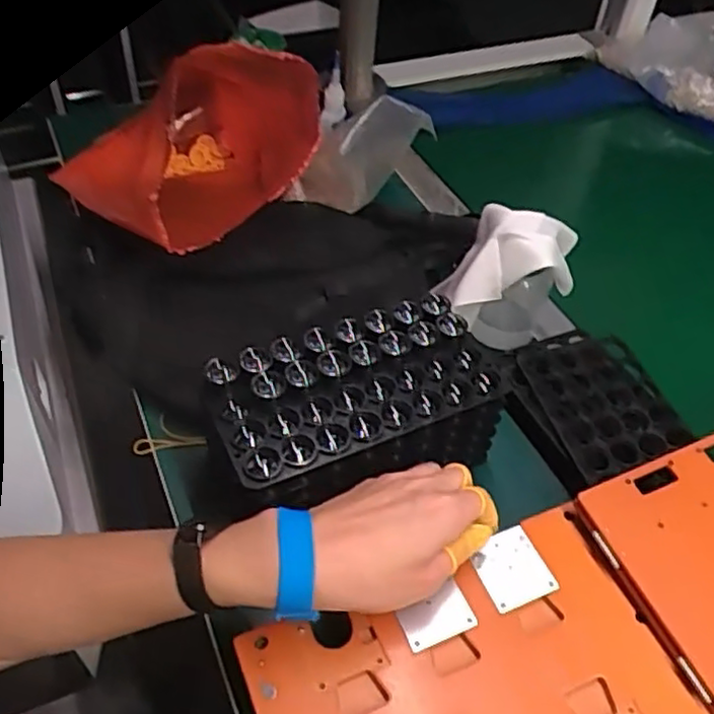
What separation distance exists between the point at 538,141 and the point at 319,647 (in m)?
0.746

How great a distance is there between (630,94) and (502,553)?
716mm

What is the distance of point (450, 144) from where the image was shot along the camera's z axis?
0.850m

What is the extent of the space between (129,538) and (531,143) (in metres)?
0.752

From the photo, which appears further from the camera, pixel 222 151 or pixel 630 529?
pixel 222 151

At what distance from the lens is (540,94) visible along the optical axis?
948 millimetres

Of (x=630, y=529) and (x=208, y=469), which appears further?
(x=208, y=469)

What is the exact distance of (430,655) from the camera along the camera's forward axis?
1.349 feet

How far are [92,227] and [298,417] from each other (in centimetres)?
34.6

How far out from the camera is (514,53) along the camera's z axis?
1.020m

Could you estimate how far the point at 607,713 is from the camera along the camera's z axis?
39.5 cm

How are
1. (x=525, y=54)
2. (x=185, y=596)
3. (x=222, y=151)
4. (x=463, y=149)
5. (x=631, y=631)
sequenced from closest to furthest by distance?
(x=185, y=596) → (x=631, y=631) → (x=222, y=151) → (x=463, y=149) → (x=525, y=54)

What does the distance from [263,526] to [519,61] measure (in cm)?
86.4

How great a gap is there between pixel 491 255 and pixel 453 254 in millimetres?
116

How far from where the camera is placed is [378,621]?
42.1 cm

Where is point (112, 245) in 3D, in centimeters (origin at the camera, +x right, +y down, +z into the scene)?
(-22.6, -10.3, 64.7)

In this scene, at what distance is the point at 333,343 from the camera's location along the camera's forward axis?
48.1 centimetres

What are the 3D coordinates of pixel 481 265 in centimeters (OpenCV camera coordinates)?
(9.8, -7.2, 55.3)

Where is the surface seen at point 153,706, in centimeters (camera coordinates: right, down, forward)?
(-25.0, 43.0, 86.1)

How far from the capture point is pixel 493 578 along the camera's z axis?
44.5 cm

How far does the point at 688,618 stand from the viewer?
416 mm

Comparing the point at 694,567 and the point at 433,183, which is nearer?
the point at 694,567

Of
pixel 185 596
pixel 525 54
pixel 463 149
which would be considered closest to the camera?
pixel 185 596
